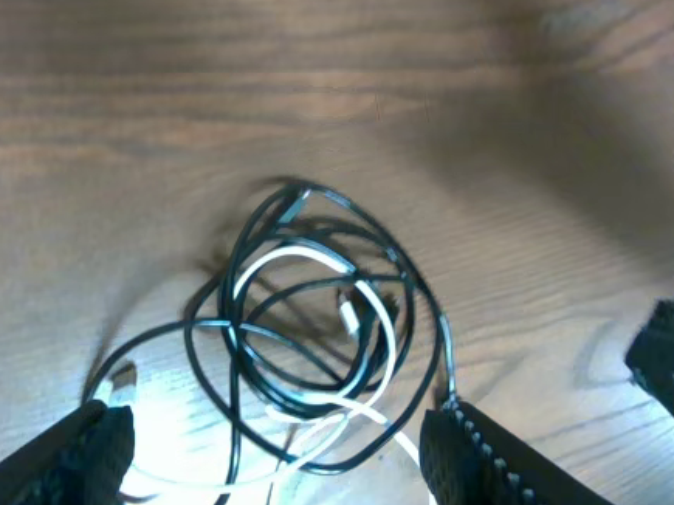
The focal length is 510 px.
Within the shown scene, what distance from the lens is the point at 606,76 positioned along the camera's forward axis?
39.9cm

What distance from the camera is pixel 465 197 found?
0.349 metres

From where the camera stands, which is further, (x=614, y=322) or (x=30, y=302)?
(x=614, y=322)

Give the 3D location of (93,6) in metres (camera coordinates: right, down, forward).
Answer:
(-0.130, -0.132, 0.255)

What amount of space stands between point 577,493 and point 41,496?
0.070 metres

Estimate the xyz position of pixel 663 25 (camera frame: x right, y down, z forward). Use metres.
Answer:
(0.254, -0.178, 0.422)

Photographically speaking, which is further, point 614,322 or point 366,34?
point 614,322

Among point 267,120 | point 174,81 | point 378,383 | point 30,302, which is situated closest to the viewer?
point 30,302

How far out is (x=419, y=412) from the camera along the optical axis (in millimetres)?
334

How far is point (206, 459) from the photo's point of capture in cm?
28.0

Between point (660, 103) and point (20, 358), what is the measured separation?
0.482 m

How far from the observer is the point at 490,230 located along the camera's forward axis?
0.357 meters

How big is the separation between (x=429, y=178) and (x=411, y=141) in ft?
0.089

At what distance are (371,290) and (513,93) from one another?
0.176m

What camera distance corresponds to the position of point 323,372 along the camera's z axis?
1.012ft

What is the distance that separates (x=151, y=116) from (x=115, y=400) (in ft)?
0.512

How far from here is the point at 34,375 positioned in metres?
0.244

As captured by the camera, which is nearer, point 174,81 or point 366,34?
point 174,81

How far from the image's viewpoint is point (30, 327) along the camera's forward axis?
24.3 centimetres

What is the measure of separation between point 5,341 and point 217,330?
11.0 cm

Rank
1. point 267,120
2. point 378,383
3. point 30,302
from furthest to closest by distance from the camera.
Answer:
point 378,383
point 267,120
point 30,302

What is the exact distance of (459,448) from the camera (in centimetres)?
8.9

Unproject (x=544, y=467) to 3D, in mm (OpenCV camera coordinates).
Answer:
(28, 30, 73)
